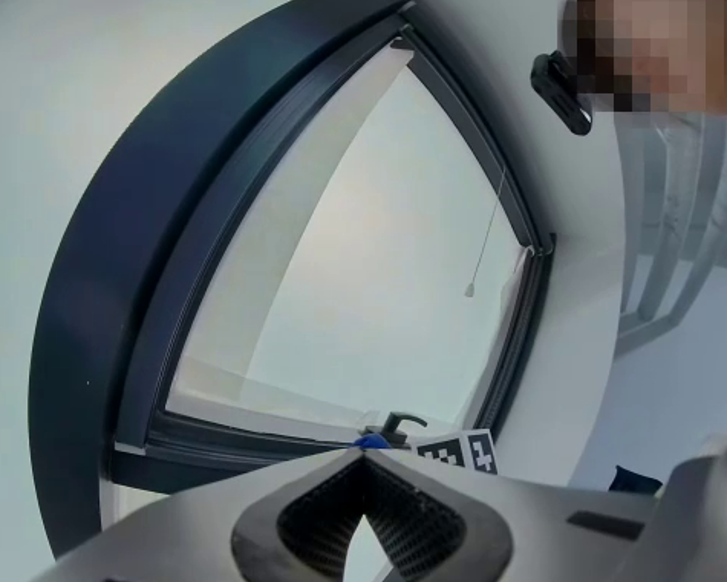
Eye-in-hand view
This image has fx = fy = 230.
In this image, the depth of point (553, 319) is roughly 65 cm.
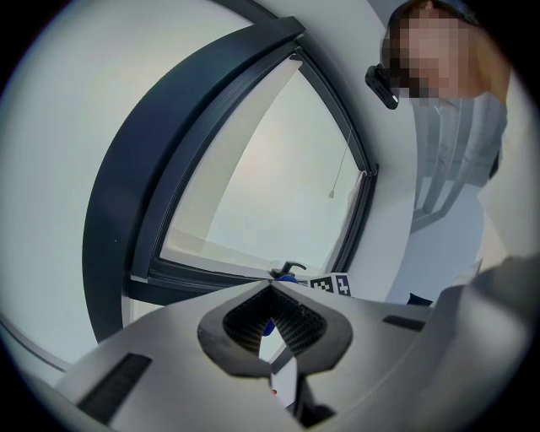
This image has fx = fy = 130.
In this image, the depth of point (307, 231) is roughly 51 cm.
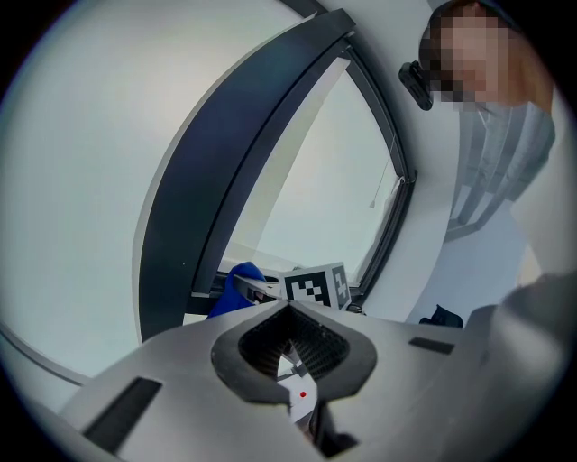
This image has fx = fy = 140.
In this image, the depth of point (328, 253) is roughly 51 cm.
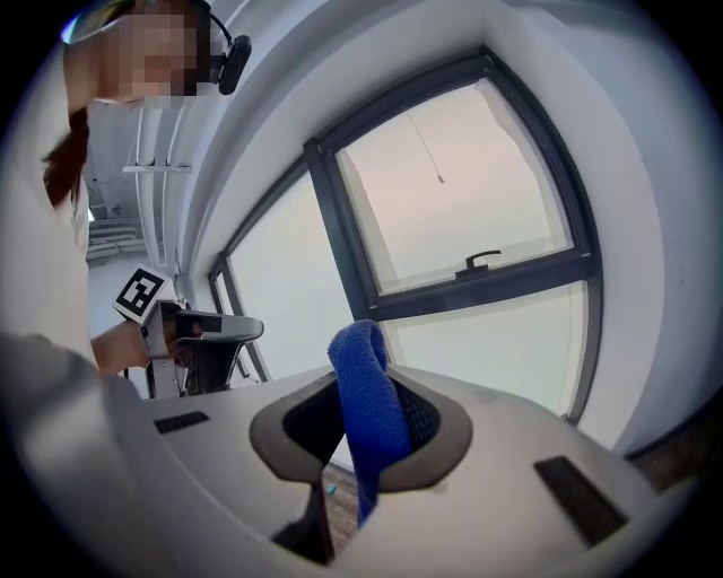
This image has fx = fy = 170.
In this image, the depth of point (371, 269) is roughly 74 cm.
